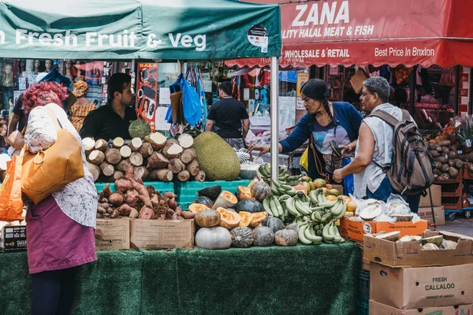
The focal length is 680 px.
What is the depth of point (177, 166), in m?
6.465
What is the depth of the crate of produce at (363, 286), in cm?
553.1
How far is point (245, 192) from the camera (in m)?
6.242
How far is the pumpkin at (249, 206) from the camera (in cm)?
594.9
